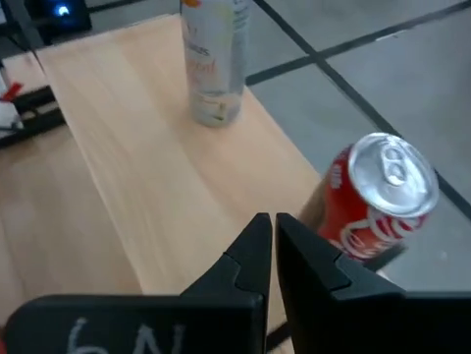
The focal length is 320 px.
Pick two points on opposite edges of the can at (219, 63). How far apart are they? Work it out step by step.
Physical size ≈ 5.2 cm
Endpoints: (185, 63), (245, 63)
Size in the image = 245 - 185 = 60 px
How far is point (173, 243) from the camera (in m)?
0.275
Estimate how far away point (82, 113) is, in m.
0.335
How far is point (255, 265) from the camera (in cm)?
6.9
